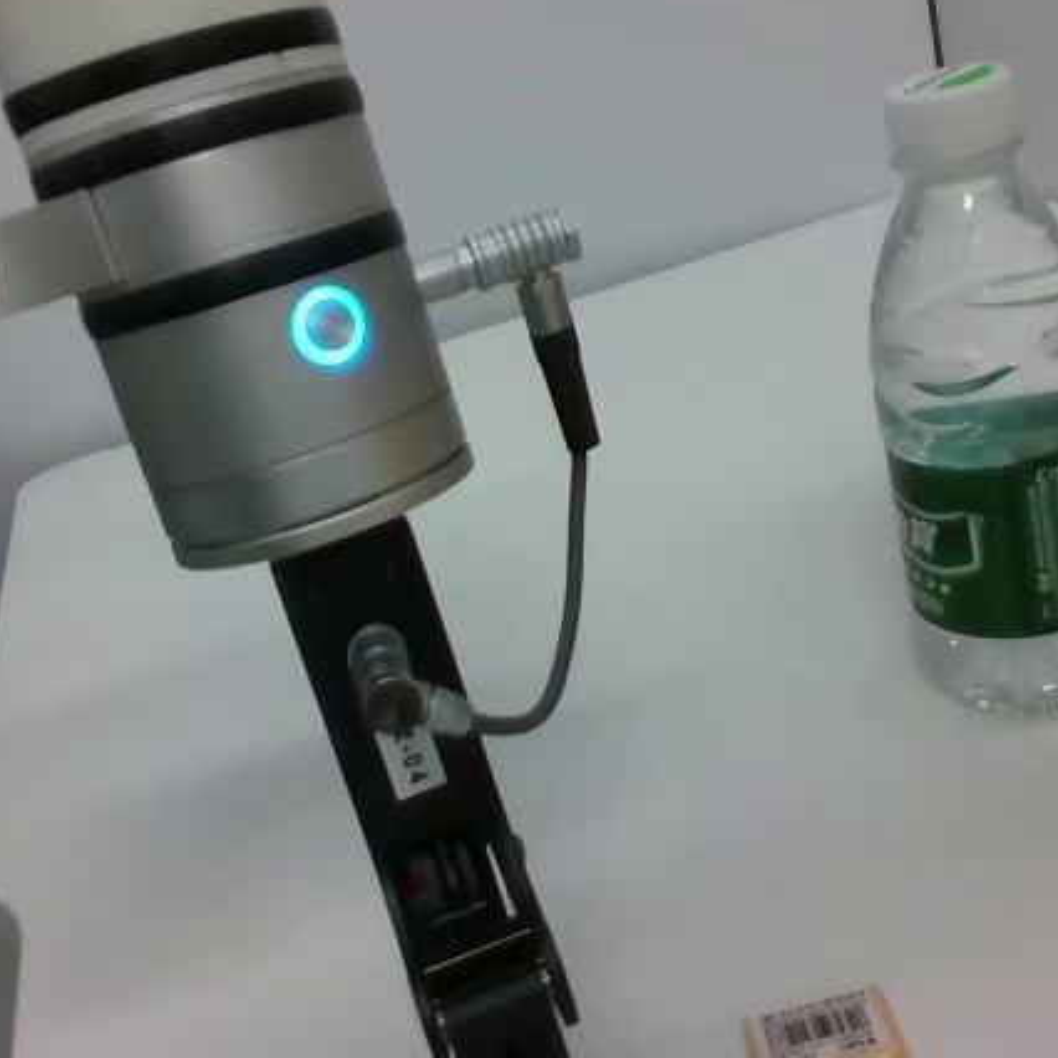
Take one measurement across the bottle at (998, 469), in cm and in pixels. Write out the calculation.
Physical span ≈ 17.8 cm
Endpoints: (959, 69), (1023, 714)
Span in pixels = √((1023 − 959)² + (714 − 69)²) = 648 px
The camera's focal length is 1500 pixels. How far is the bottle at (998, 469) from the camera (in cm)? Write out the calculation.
Distance from the camera = focal length × physical span ÷ span in pixels = 1500 × 17.8 ÷ 648 = 41.2 cm
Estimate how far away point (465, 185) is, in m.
0.885
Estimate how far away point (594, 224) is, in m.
0.910
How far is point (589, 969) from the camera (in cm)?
37.8
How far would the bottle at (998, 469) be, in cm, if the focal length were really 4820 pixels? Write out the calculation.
Distance from the camera = focal length × physical span ÷ span in pixels = 4820 × 17.8 ÷ 648 = 132.4 cm
